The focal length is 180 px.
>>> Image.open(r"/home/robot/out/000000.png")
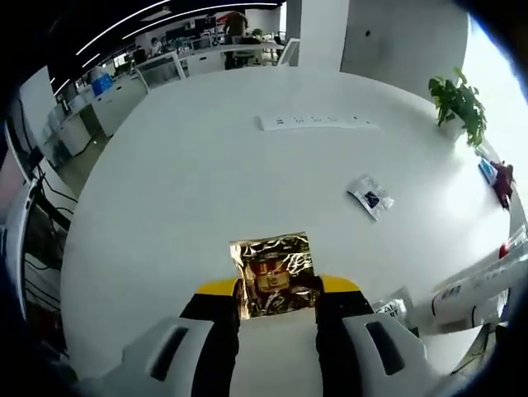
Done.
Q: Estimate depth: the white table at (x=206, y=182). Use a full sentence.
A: From the look of it, the white table at (x=206, y=182) is 23.8 centimetres from the camera.
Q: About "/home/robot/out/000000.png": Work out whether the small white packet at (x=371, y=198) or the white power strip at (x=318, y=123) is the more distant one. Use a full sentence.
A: Between the small white packet at (x=371, y=198) and the white power strip at (x=318, y=123), the greater distance from the camera belongs to the white power strip.
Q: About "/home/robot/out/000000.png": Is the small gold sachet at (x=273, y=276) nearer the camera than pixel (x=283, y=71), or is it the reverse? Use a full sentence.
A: Between the small gold sachet at (x=273, y=276) and pixel (x=283, y=71), the one closer to the camera is the small gold sachet at (x=273, y=276).
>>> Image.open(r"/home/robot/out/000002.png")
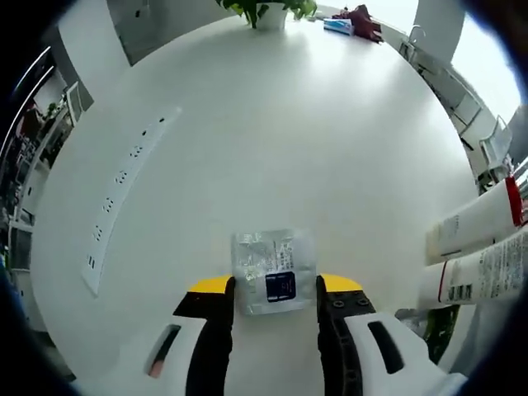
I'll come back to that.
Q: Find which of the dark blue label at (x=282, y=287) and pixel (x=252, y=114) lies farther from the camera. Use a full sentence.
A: Of the dark blue label at (x=282, y=287) and pixel (x=252, y=114), the more distant from the viewpoint is pixel (x=252, y=114).
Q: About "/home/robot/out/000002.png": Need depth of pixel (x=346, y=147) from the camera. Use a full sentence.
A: Seen from the camera, pixel (x=346, y=147) lies at a depth of 17.6 centimetres.
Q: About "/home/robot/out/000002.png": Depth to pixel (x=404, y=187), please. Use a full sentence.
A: From where the picture was taken, pixel (x=404, y=187) is about 15.5 centimetres away.
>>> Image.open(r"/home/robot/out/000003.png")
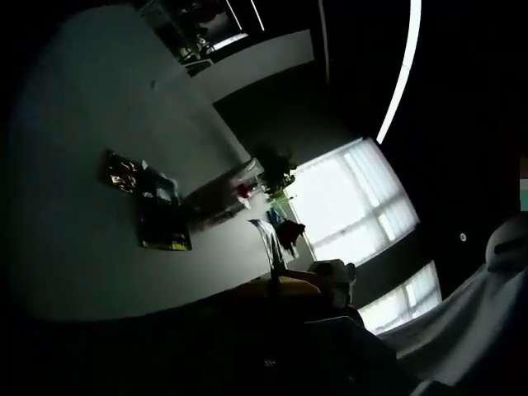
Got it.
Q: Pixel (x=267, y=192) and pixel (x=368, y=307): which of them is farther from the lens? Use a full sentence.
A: For pixel (x=267, y=192) versus pixel (x=368, y=307), the deeper object is pixel (x=368, y=307).
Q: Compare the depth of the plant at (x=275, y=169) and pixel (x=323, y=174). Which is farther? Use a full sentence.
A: Depth comparison of the plant at (x=275, y=169) and pixel (x=323, y=174): the farther is pixel (x=323, y=174).
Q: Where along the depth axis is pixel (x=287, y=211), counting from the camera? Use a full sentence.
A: The distance between the camera and pixel (x=287, y=211) comes out to 253.5 centimetres.
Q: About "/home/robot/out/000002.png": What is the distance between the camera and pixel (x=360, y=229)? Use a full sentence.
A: The picture puts pixel (x=360, y=229) at a depth of 14.1 centimetres.
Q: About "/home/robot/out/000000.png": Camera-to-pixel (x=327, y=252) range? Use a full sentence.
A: Pixel (x=327, y=252) appears at a camera distance of 17.9 centimetres.
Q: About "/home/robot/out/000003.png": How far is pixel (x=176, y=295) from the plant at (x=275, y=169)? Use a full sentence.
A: A string stretched from pixel (x=176, y=295) to the plant at (x=275, y=169) would measure 97.8 centimetres.
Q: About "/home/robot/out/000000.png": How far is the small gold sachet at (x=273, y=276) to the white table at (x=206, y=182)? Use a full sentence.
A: The estimated distance from the white table at (x=206, y=182) to the small gold sachet at (x=273, y=276) is 16.9 centimetres.
